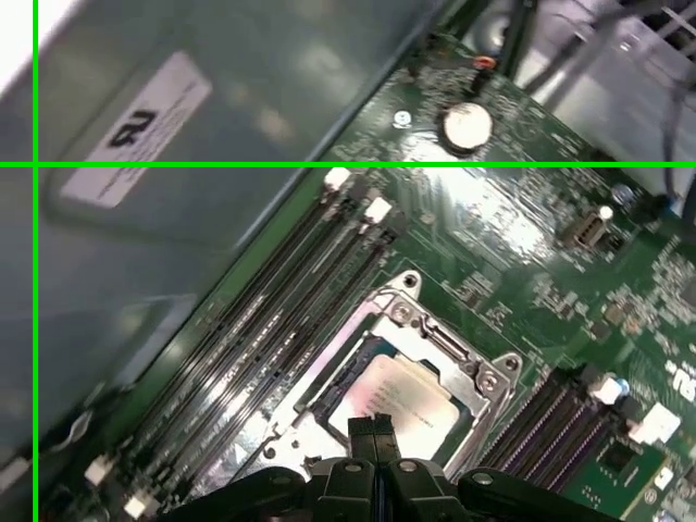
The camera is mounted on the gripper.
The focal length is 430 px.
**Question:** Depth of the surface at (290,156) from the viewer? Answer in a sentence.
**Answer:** It's 6.2 inches away.

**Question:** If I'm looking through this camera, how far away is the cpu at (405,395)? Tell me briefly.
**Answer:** 6.9 inches or so.

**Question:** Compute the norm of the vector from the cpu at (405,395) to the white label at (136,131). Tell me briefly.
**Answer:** Roughly 5.5 inches.

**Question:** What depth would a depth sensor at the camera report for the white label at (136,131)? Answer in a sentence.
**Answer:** The camera is 2.9 inches from the white label at (136,131).

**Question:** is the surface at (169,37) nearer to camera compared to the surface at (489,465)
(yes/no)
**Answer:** yes

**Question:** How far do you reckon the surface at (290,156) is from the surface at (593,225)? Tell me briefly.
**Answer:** About 4.8 inches, straight-line.

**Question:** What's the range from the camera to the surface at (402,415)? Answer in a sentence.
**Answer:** The camera is 6.9 inches from the surface at (402,415).

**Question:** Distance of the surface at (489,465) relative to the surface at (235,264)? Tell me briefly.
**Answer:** Around 5.4 inches.

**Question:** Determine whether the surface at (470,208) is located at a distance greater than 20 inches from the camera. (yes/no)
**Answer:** no

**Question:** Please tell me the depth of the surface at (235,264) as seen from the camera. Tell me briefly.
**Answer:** Roughly 7.2 inches from the viewpoint.

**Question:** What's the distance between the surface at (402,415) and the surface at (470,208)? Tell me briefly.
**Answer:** About 3.6 inches, straight-line.

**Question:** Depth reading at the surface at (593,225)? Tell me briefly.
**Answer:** About 6.8 inches.

